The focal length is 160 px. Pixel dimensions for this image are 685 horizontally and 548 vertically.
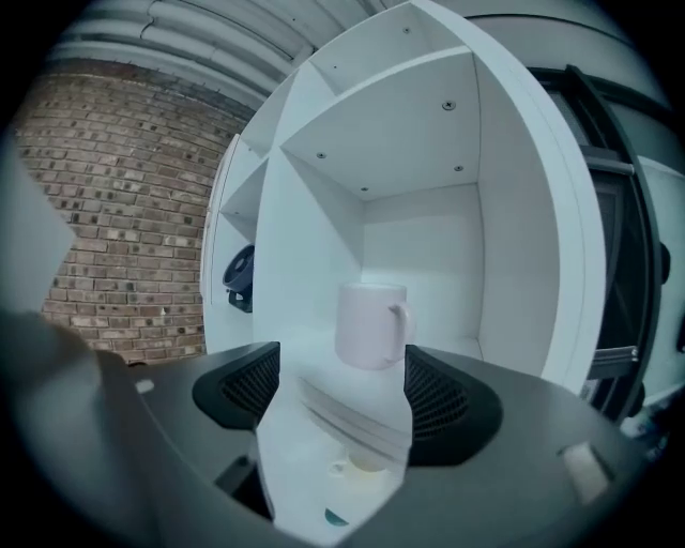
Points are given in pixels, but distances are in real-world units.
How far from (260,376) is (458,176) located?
371 millimetres

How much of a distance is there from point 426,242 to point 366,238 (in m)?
0.139

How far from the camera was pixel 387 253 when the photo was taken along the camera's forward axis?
35.0 centimetres

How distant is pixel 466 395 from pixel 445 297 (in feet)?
0.921

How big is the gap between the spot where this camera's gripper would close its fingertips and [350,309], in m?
0.068

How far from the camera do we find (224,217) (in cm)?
47.8

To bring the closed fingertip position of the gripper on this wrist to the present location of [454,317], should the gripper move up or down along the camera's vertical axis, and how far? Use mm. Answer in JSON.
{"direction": "down", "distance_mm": 38}

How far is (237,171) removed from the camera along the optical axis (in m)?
0.494

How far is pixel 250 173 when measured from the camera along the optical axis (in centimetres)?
27.1

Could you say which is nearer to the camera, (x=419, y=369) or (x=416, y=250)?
(x=419, y=369)

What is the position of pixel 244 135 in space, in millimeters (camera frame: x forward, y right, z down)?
(462, -379, -517)

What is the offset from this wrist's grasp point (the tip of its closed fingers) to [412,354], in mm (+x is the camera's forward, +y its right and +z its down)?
(-29, 45, -7)

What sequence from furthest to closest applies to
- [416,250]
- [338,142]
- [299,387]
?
[416,250], [338,142], [299,387]

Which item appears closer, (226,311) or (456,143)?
(456,143)

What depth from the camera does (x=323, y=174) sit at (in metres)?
0.273

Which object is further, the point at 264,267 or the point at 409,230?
the point at 409,230

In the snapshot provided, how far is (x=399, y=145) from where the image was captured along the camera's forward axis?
7.47 inches

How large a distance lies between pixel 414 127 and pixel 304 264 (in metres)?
0.249

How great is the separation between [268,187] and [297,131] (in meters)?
0.089

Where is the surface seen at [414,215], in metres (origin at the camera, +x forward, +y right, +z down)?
(0.314, 0.150, -0.112)

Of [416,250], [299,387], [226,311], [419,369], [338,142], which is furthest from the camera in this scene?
[226,311]

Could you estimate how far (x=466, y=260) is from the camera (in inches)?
10.04

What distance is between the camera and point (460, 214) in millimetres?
259

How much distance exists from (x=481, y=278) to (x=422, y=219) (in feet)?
0.525

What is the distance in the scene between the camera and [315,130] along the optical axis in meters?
0.172

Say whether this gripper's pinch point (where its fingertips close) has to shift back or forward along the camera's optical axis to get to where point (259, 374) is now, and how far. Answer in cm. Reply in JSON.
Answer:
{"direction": "back", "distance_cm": 4.0}

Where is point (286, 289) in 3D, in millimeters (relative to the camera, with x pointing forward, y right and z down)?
(232, -84, 30)
